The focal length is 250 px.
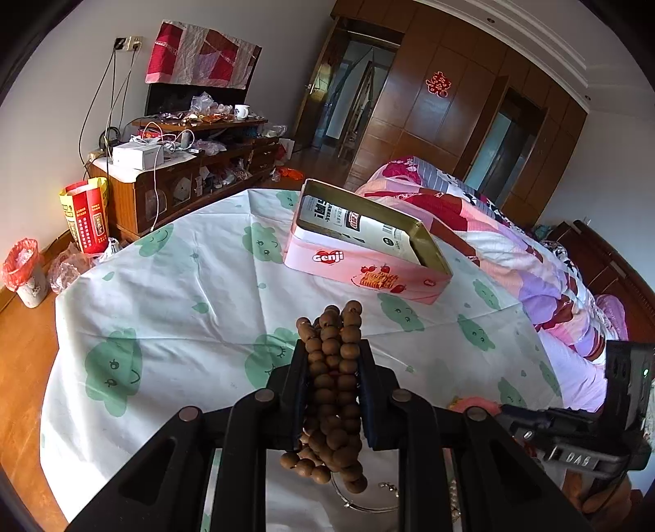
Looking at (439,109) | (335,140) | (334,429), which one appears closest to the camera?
(334,429)

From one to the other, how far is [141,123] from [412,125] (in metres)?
2.698

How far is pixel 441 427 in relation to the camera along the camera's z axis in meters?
0.063

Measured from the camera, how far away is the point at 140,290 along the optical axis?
6.31 inches

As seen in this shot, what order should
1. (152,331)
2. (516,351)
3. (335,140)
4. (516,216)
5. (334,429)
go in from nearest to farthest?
(334,429)
(152,331)
(516,351)
(516,216)
(335,140)

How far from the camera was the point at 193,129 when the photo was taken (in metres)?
0.899

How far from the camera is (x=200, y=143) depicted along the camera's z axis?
1.041 m

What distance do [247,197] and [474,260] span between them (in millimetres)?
571

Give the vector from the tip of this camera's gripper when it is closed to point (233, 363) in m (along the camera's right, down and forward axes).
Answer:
(-0.065, 0.020, 0.024)

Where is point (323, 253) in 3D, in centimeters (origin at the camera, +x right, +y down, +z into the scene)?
(-0.7, -2.8, 24.6)

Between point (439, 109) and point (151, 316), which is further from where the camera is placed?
point (439, 109)

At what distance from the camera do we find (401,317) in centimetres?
25.9

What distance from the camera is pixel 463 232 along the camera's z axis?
75.6cm

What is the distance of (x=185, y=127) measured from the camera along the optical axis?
33.24 inches

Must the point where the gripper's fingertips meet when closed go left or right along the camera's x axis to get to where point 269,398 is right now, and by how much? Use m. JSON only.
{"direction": "left", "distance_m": 0.019}

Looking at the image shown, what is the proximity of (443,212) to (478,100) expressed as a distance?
2.542 metres

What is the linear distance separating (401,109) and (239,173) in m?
2.091

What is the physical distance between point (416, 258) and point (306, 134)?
340.3 centimetres

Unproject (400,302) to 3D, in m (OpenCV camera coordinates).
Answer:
(0.080, 0.023, 0.278)

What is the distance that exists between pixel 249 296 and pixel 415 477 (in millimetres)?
190

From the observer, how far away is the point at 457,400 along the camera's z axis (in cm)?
19.3

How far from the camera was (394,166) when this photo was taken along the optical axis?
1454 mm

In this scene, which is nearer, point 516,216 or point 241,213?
point 241,213

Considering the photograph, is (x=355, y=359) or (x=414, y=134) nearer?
(x=355, y=359)

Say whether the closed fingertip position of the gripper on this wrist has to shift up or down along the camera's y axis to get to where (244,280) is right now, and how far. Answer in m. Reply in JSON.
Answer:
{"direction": "up", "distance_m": 0.036}

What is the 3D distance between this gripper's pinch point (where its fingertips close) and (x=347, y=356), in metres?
0.036

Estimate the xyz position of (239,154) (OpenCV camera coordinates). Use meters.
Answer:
(-0.579, -0.810, 1.381)
